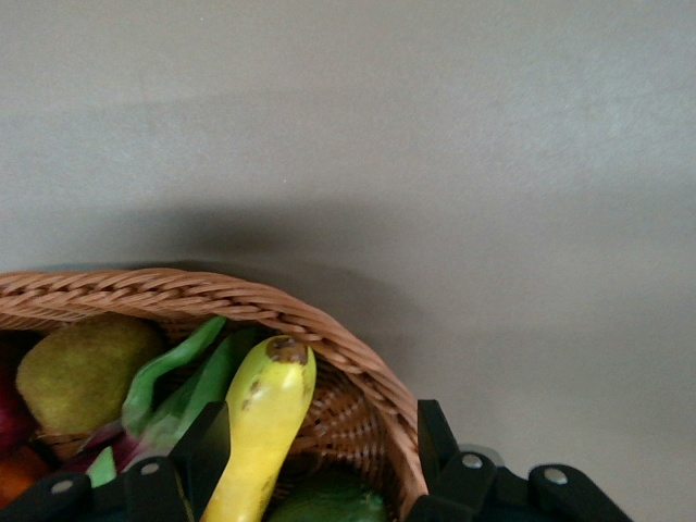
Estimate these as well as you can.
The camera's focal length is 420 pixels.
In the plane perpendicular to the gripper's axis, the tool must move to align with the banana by 0.8 inches left and 0.4 inches up.
